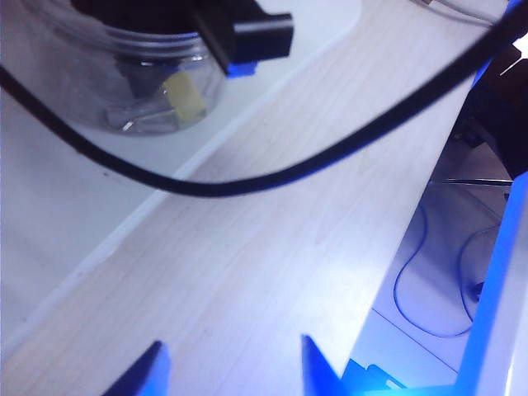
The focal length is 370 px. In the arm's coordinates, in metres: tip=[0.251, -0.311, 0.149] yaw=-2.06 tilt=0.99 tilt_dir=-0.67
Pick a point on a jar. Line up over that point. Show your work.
Jar: pixel (110, 78)
Going straight down, the gripper lands at: (186, 366)
Error right in the picture ≈ -0.056 m
Error up in the picture ≈ 0.118 m
Picture right, in the arm's axes = (cos(yaw), sin(yaw)) = (cos(-2.06), sin(-2.06)) = (-0.470, -0.883)
Picture up, in the arm's axes = (-sin(yaw), cos(yaw)) = (0.883, -0.470)
Move = error right × picture right + error up × picture up = -0.056 × (-0.470, -0.883) + 0.118 × (0.883, -0.470) = (0.131, -0.006) m
New position = tip + move = (0.251, -0.311) + (0.131, -0.006) = (0.382, -0.317) m
Length of the move = √(0.131² + (-0.006)²) = 0.131 m
Already lined up (within 0.02 m)? 0.131 ≥ 0.02, so no
